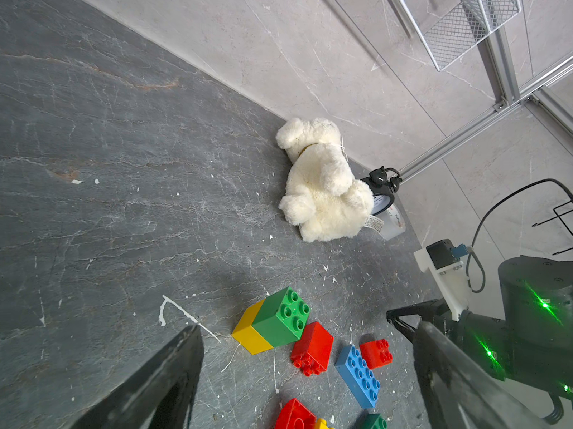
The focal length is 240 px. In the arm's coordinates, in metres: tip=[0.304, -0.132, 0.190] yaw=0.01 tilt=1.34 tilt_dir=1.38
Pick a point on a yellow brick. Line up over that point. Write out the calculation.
Yellow brick: pixel (245, 334)
Where the gripper would land: (161, 403)
Offset right in the picture ≈ 0.052 m
Offset up in the picture ≈ 0.054 m
Picture right, in the arm's axes = (cos(yaw), sin(yaw)) = (cos(0.01), sin(0.01)) = (1.000, 0.010)
Picture up, in the arm's axes = (-sin(yaw), cos(yaw)) = (-0.010, 1.000)
Move = offset right * picture right + offset up * picture up = 0.052 * (1.000, 0.010) + 0.054 * (-0.010, 1.000) = (0.051, 0.055) m
New position = tip + move = (0.304, -0.132) + (0.051, 0.055) = (0.355, -0.077) m
Distance to move = sqrt(0.051^2 + 0.055^2) = 0.075 m
Lined up before moving (within 0.02 m)? 0.075 >= 0.02, so no
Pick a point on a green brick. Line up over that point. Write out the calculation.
Green brick: pixel (278, 324)
Where the gripper would land: (161, 403)
Offset right in the picture ≈ 0.057 m
Offset up in the picture ≈ 0.050 m
Picture right, in the arm's axes = (cos(yaw), sin(yaw)) = (cos(0.01), sin(0.01)) = (1.000, 0.010)
Picture up, in the arm's axes = (-sin(yaw), cos(yaw)) = (-0.010, 1.000)
Move = offset right * picture right + offset up * picture up = 0.057 * (1.000, 0.010) + 0.050 * (-0.010, 1.000) = (0.057, 0.051) m
New position = tip + move = (0.304, -0.132) + (0.057, 0.051) = (0.361, -0.081) m
Distance to move = sqrt(0.057^2 + 0.051^2) = 0.076 m
Lined up before moving (within 0.02 m)? 0.076 >= 0.02, so no
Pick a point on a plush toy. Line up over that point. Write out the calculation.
Plush toy: pixel (326, 203)
Where the gripper would land: (161, 403)
Offset right in the picture ≈ 0.132 m
Offset up in the picture ≈ 0.248 m
Picture right, in the arm's axes = (cos(yaw), sin(yaw)) = (cos(0.01), sin(0.01)) = (1.000, 0.010)
Picture up, in the arm's axes = (-sin(yaw), cos(yaw)) = (-0.010, 1.000)
Move = offset right * picture right + offset up * picture up = 0.132 * (1.000, 0.010) + 0.248 * (-0.010, 1.000) = (0.130, 0.249) m
New position = tip + move = (0.304, -0.132) + (0.130, 0.249) = (0.434, 0.117) m
Distance to move = sqrt(0.130^2 + 0.249^2) = 0.281 m
Lined up before moving (within 0.02 m)? 0.281 >= 0.02, so no
